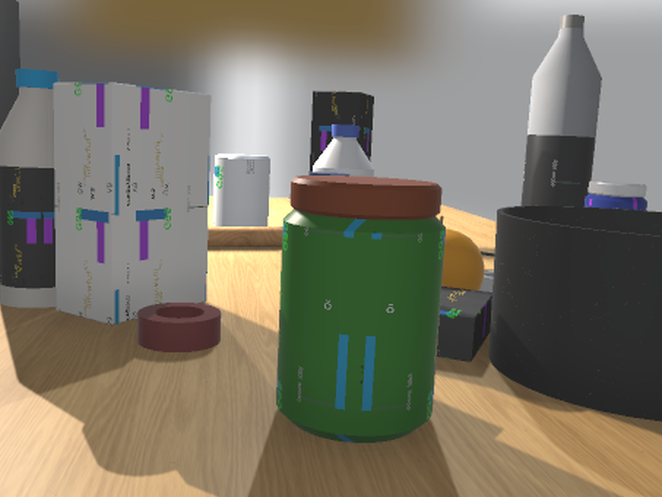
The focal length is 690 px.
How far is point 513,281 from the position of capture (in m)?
0.400

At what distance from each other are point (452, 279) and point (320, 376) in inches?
9.66

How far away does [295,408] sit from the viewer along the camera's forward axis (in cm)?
31.3

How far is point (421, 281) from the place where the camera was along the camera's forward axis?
301mm

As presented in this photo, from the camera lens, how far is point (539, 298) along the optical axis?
14.96 inches

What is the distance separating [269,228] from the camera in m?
0.842

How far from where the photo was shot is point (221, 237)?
2.678ft

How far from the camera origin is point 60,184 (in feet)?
1.603

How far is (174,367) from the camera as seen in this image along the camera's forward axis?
1.300 ft

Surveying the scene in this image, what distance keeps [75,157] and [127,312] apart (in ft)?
0.376

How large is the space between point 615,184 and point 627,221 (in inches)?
12.30

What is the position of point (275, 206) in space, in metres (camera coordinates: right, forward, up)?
(-0.111, 1.365, 0.083)

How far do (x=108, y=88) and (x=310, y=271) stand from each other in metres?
0.236

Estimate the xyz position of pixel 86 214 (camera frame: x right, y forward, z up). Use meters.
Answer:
(-0.170, 0.477, 0.024)

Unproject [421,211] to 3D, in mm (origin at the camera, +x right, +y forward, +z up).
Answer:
(39, 299, 16)

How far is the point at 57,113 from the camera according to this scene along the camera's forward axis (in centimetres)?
48.2
